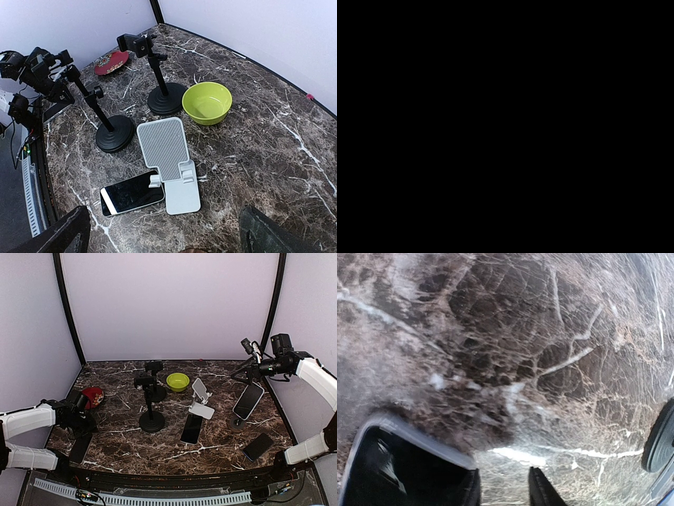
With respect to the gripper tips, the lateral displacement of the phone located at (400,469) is 6.3 centimetres left.
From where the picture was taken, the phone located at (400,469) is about 8.8 centimetres away.
